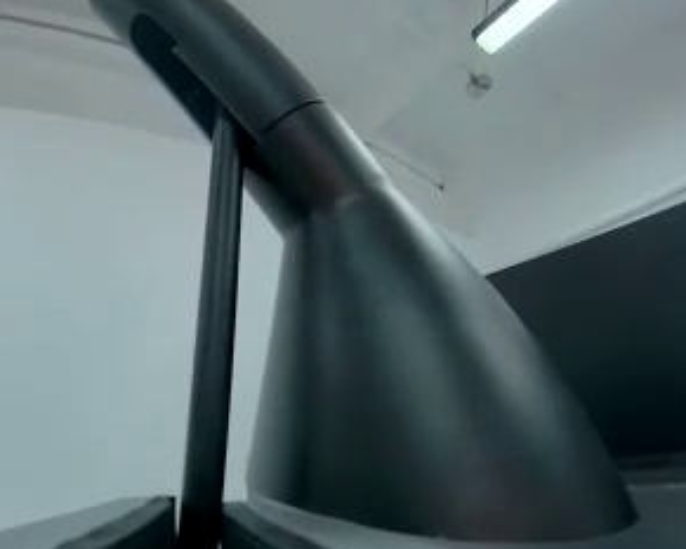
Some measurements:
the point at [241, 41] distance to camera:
12.9 cm.
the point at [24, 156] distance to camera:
114.0 cm.
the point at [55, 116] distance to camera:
130.6 cm.
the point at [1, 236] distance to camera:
96.9 cm.
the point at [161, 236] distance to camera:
144.7 cm.
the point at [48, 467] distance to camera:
82.3 cm.
